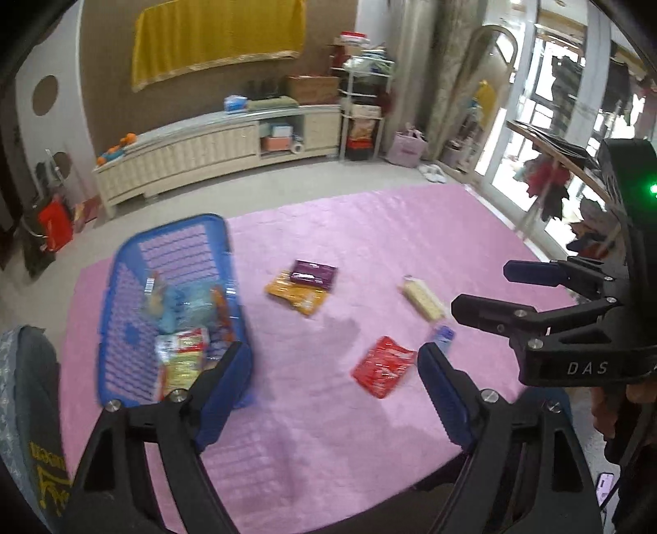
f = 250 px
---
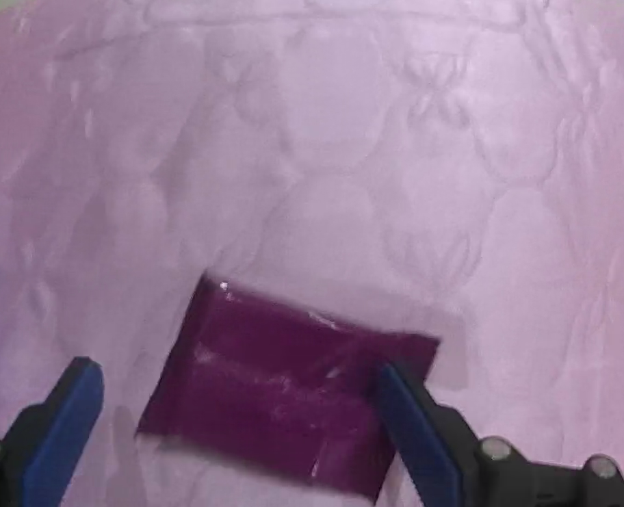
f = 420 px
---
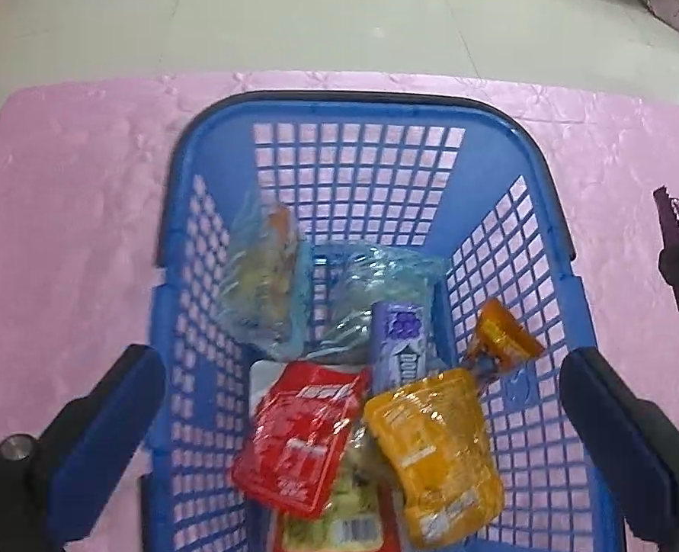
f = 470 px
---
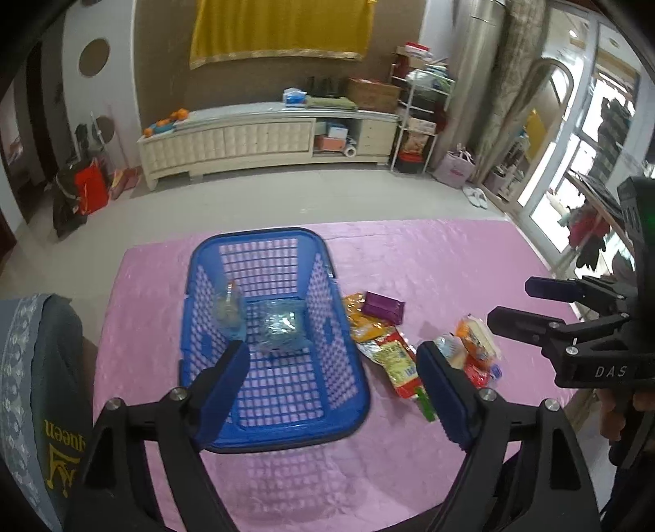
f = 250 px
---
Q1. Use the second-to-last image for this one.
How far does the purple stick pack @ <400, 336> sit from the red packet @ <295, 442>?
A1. Approx. 7.3 centimeters.

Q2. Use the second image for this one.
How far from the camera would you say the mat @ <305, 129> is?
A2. Approx. 13.5 centimeters.

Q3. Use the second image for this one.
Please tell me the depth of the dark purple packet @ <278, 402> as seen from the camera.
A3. Approx. 11.3 centimeters.

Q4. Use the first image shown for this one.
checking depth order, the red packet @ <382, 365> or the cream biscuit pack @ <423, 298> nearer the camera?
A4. The red packet.

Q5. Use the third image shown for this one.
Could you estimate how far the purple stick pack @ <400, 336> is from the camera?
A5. Approx. 23.0 centimeters.

